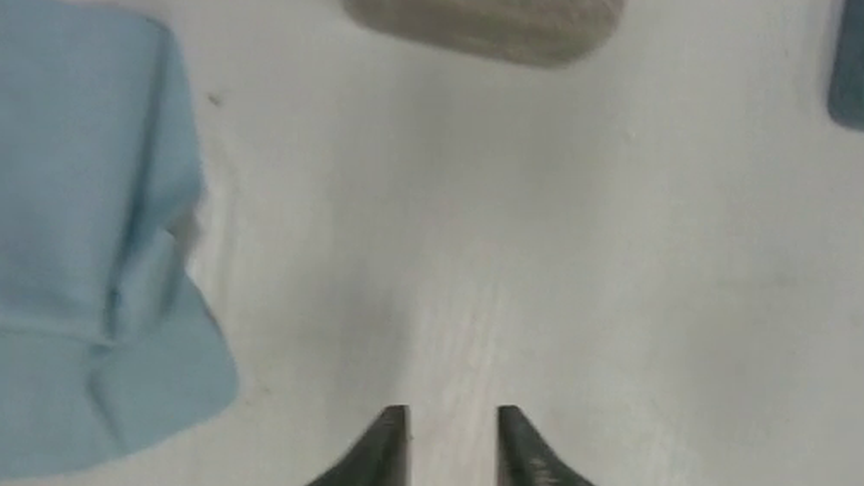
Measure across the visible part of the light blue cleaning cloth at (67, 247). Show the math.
Real span ≈ 11.9 cm
Edges: (67, 4), (67, 469)
Span in the image = 469 - 4 = 465 px
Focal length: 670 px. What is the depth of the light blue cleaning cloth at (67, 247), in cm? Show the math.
Distance = focal length · real span / span in the image = 670 · 11.9 / 465 = 17.1 cm
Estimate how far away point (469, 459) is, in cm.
20.8
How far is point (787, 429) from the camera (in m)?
0.23
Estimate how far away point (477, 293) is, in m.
0.20
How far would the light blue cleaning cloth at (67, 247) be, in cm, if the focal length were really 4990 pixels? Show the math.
Distance = focal length · real span / span in the image = 4990 · 11.9 / 465 = 127.7 cm
